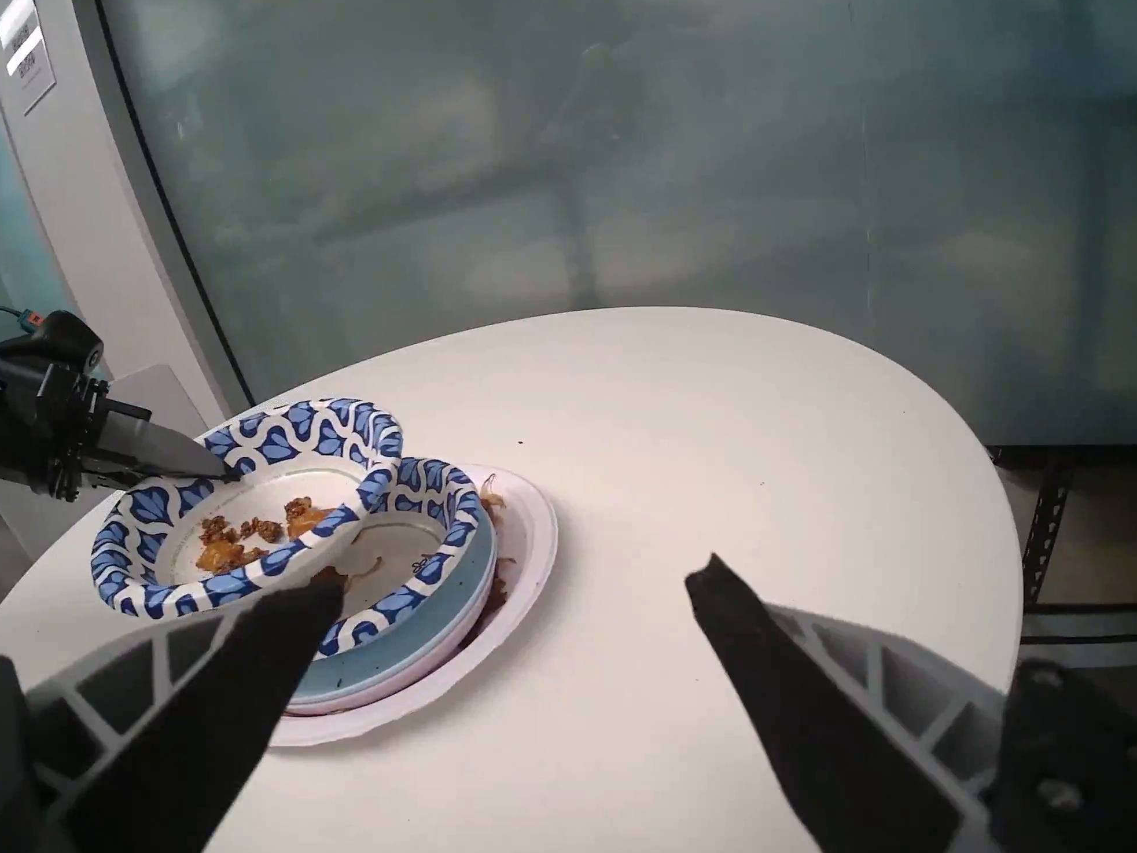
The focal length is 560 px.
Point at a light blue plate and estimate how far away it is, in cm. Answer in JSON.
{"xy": [400, 646], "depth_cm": 27.0}
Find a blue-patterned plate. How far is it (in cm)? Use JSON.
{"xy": [332, 450], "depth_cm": 37.1}
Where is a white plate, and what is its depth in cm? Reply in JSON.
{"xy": [528, 522], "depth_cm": 37.4}
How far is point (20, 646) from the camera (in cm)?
41.8
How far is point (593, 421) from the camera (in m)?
0.521
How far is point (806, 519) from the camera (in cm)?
33.3
